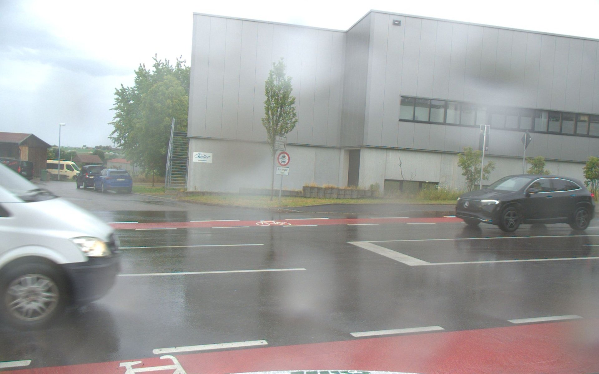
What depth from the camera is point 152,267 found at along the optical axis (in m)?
8.09

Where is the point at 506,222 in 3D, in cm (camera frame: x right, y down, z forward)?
(653, 121, 1630)

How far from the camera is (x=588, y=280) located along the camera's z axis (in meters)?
8.21

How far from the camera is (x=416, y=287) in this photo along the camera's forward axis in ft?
24.0

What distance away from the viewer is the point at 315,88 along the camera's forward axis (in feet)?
110

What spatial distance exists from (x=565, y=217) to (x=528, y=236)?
104 inches

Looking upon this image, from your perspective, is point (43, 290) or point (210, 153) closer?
point (43, 290)

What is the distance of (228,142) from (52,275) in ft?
90.0

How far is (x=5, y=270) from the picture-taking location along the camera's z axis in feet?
16.0

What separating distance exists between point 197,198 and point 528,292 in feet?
65.1

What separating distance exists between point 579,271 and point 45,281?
8376 mm

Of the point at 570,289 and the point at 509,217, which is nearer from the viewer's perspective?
the point at 570,289

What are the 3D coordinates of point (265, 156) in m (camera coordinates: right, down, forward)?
(-2.54, -1.70, 33.16)

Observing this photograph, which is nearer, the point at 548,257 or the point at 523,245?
the point at 548,257

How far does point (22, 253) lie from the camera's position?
510 centimetres

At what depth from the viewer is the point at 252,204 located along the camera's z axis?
2124 cm

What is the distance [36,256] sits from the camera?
5233mm

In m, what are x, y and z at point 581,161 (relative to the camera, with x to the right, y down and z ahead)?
(17.79, -1.37, 32.30)

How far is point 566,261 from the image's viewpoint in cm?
975

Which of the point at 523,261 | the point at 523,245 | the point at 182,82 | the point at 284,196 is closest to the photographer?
the point at 523,261

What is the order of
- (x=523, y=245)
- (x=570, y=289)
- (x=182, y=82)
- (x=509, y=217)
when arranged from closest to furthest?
(x=570, y=289)
(x=523, y=245)
(x=509, y=217)
(x=182, y=82)

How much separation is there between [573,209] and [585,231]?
2.74 ft

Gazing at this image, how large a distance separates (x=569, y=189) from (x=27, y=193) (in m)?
15.0
